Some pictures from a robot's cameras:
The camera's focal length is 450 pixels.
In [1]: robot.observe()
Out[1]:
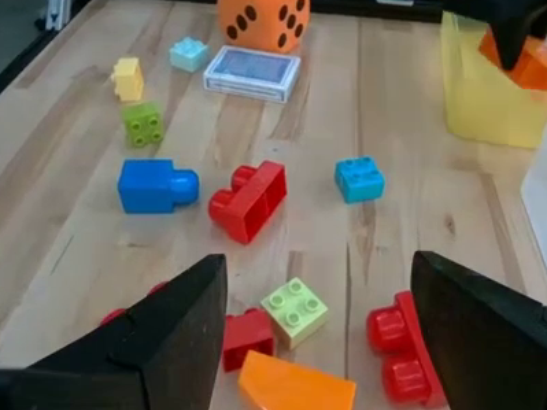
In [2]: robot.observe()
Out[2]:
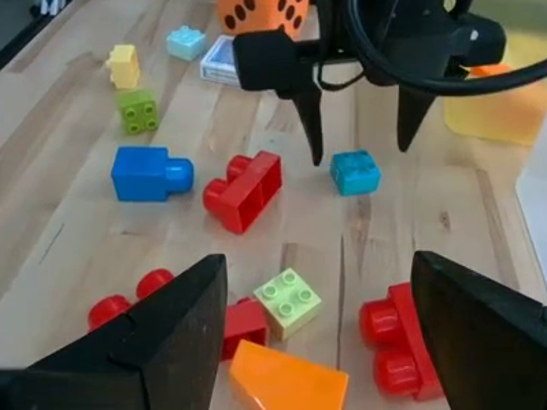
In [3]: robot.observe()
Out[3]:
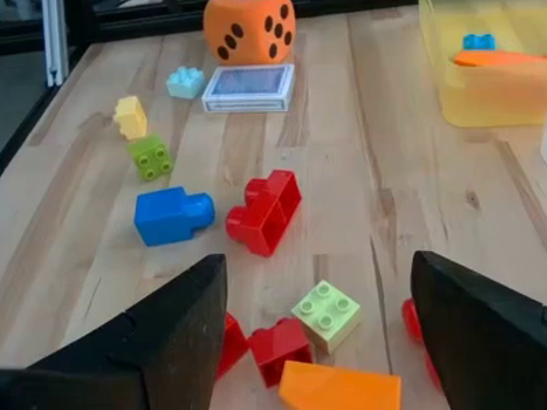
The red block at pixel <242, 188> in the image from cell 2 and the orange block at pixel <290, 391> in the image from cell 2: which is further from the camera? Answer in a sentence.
As for the red block at pixel <242, 188> in the image from cell 2 and the orange block at pixel <290, 391> in the image from cell 2, the farther away is the red block.

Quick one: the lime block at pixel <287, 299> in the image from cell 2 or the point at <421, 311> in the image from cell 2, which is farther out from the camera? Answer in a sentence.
Measured from the camera, the farther of the point at <421, 311> in the image from cell 2 and the lime block at pixel <287, 299> in the image from cell 2 is the lime block at pixel <287, 299> in the image from cell 2.

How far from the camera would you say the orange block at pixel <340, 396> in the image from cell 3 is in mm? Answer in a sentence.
The camera is separated from the orange block at pixel <340, 396> in the image from cell 3 by 228 mm.

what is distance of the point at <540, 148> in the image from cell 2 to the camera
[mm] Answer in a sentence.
The distance between the camera and the point at <540, 148> in the image from cell 2 comes out to 349 mm.

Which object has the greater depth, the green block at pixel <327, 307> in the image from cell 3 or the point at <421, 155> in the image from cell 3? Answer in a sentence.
Measured from the camera, the farther of the green block at pixel <327, 307> in the image from cell 3 and the point at <421, 155> in the image from cell 3 is the point at <421, 155> in the image from cell 3.

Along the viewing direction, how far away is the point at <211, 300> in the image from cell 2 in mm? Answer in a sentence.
The distance from the camera to the point at <211, 300> in the image from cell 2 is 88 mm.

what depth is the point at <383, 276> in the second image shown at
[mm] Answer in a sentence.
In camera coordinates, the point at <383, 276> in the second image shown has a depth of 321 mm.

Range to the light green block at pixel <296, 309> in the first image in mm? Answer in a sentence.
The distance between the lens and the light green block at pixel <296, 309> in the first image is 284 mm.

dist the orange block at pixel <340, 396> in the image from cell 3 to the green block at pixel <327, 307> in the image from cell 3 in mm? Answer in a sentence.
Measured point to point, the orange block at pixel <340, 396> in the image from cell 3 and the green block at pixel <327, 307> in the image from cell 3 are 62 mm apart.

